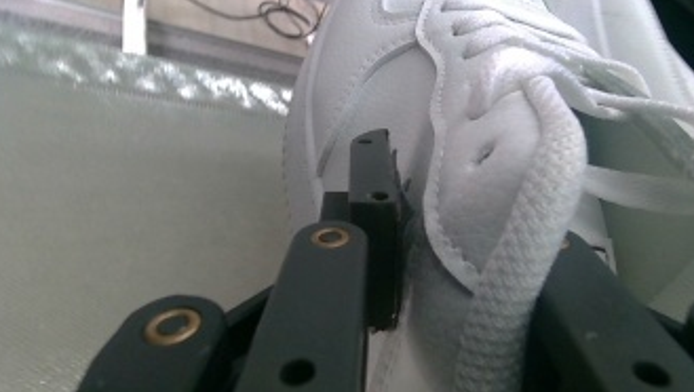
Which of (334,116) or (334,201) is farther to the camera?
(334,116)

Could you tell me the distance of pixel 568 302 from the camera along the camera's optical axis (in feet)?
0.199

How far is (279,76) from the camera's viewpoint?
177.6cm

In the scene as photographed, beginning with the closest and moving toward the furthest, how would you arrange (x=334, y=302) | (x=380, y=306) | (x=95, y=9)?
(x=334, y=302), (x=380, y=306), (x=95, y=9)

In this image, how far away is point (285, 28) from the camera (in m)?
2.032

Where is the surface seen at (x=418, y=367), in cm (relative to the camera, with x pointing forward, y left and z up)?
(7.9, -1.3, -3.0)

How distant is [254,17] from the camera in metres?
1.956

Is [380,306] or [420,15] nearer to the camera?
[380,306]

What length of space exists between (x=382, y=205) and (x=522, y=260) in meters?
0.026

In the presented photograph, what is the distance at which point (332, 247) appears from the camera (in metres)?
0.074

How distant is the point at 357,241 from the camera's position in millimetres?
75

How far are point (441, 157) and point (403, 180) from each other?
0.52 inches

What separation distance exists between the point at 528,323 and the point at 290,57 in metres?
1.939

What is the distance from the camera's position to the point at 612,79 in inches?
3.84

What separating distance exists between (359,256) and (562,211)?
0.032 metres

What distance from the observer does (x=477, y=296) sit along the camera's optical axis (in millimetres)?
69

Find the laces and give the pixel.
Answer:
(553, 169)

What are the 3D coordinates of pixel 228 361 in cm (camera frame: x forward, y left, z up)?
(6.4, 1.6, -2.2)
